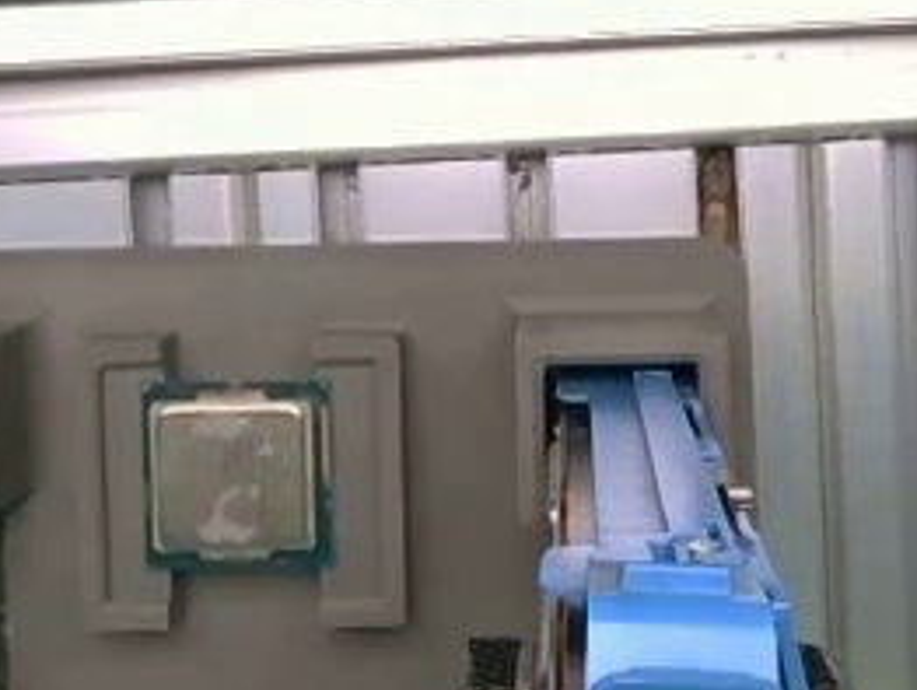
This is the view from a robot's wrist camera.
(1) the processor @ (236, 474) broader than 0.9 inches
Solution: Yep.
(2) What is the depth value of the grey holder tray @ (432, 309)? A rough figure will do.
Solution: 11 inches.
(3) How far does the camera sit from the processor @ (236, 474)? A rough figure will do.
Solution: 11 inches.
